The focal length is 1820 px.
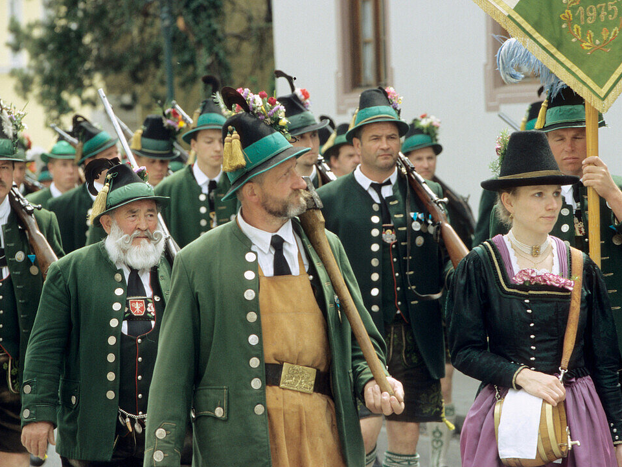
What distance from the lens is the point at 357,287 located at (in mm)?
8258

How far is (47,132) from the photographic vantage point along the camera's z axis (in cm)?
6004

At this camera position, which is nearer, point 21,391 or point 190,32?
point 21,391

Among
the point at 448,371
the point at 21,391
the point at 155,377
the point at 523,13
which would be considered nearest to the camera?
the point at 155,377

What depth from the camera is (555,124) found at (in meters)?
10.5

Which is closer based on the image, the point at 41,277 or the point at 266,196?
the point at 266,196

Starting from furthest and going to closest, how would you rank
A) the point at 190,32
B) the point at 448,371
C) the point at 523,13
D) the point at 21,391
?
1. the point at 190,32
2. the point at 448,371
3. the point at 21,391
4. the point at 523,13

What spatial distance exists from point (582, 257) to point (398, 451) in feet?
14.0

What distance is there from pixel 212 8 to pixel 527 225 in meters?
32.2

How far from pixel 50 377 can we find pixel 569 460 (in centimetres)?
291

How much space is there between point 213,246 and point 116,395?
211 centimetres

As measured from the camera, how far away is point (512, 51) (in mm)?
9816

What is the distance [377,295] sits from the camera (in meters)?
12.0

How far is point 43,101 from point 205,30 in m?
6.87

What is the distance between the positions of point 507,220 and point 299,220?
1.37m

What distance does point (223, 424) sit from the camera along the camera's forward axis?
740cm

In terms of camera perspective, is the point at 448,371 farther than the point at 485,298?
Yes

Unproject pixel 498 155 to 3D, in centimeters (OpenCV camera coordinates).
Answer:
(101, -42, 985)

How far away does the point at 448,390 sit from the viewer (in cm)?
1552

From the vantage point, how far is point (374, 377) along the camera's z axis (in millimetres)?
7602

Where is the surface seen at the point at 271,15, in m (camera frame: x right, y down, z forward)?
(-0.88, -4.81, 40.34)

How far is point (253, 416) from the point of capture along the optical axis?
7382 millimetres

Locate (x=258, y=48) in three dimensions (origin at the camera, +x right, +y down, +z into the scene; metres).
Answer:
(-1.18, -4.20, 41.37)
